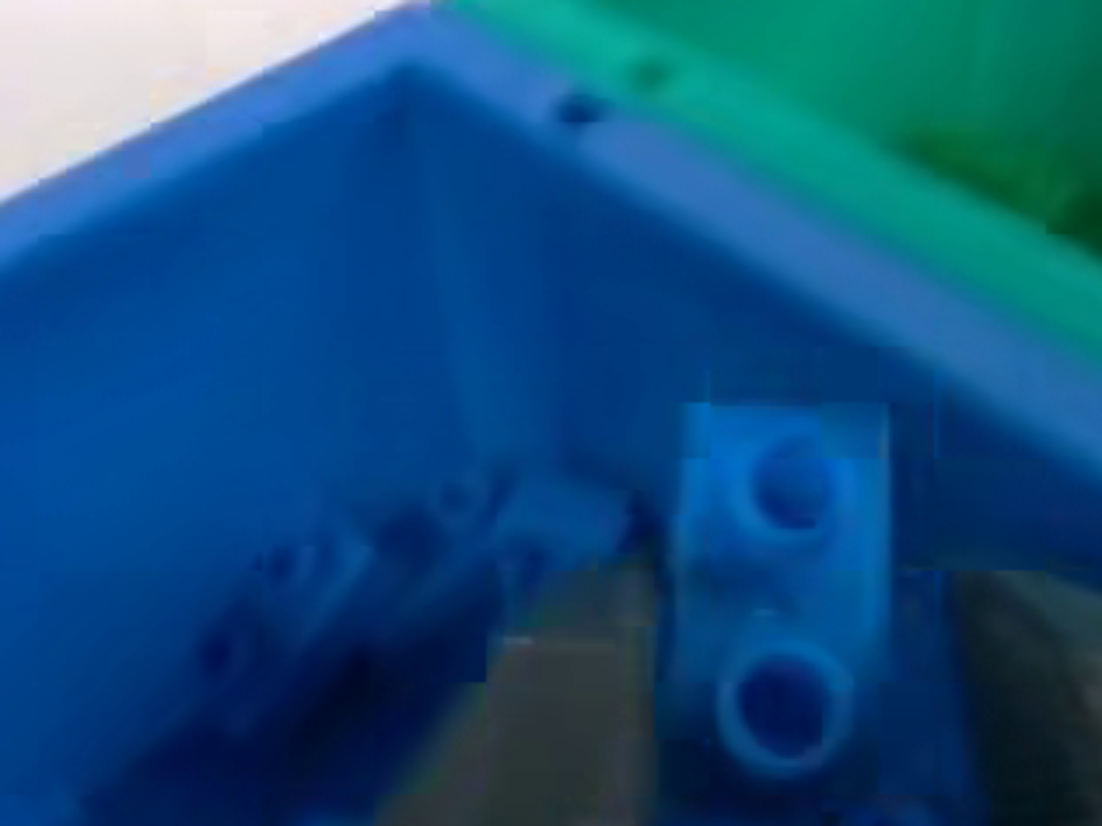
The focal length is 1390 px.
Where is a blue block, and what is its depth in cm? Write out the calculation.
Pixel: (774, 670)
Edge pixels: (774, 782), (784, 412)
Size in pixels = sqrt((784 - 774)^2 + (782 - 412)^2) = 370 px
Real size: about 2.7 cm
Depth = focal length * real size / size in pixels = 1390 * 2.7 / 370 = 10.1 cm
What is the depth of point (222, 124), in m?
0.16
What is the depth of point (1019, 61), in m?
0.25
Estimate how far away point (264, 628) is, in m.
0.18
